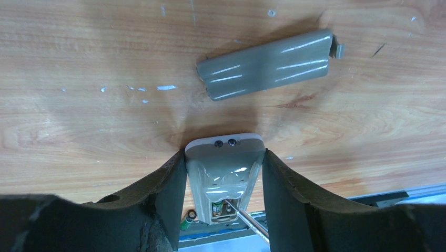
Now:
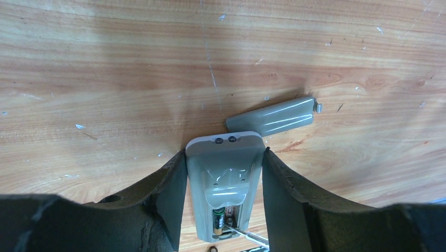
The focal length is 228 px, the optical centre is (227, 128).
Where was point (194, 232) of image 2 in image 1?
hidden
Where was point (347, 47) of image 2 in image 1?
out of view
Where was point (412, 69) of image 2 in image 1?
out of view
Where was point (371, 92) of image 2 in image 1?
[432, 29]
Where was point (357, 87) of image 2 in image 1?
[414, 17]
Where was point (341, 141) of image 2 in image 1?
[364, 103]
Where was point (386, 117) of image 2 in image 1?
[434, 76]
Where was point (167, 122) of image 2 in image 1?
[104, 33]
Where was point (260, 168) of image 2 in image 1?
moved
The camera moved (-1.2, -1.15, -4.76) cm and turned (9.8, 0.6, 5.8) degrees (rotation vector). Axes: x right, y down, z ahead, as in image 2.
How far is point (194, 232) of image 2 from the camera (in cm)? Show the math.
Match in image 1: hidden, so can't triangulate
Depth: about 23.2 cm
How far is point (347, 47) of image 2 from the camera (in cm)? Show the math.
Match in image 1: out of view, so can't triangulate
Depth: about 13.1 cm
